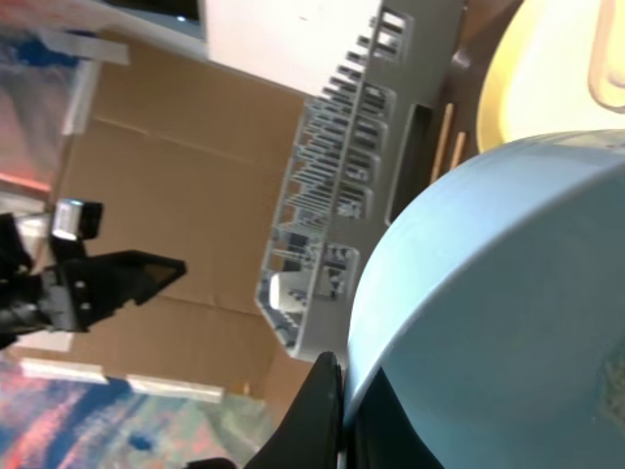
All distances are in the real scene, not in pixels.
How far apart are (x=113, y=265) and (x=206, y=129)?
28.88 inches

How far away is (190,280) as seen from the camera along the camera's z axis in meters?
1.088

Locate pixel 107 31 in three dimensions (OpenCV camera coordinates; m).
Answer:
(-0.500, -0.496, 1.061)

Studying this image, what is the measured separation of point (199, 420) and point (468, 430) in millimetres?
1100

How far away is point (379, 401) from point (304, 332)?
39.1 centimetres

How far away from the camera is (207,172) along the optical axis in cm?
109.4

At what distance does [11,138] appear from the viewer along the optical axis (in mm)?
1030

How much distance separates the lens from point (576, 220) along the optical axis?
0.112 meters

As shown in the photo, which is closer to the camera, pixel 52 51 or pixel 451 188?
pixel 451 188

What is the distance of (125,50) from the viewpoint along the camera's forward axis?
106.5cm

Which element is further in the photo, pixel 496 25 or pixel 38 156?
pixel 38 156

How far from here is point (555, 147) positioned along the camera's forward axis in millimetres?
79

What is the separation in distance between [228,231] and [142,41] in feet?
1.692

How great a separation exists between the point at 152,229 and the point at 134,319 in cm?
22.4

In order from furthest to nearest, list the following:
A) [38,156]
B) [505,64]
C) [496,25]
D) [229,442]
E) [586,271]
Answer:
[229,442]
[38,156]
[496,25]
[505,64]
[586,271]

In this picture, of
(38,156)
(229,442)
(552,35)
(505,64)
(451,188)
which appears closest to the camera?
(451,188)

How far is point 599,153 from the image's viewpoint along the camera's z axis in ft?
0.208

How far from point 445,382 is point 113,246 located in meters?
1.060

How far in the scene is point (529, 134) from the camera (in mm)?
306

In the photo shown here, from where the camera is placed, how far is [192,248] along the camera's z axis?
1088 mm

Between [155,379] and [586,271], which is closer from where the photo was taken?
[586,271]

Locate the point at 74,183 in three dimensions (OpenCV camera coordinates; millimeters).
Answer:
(-562, -122, 1040)

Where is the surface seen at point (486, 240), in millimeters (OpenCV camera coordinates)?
(27, 1, 64)
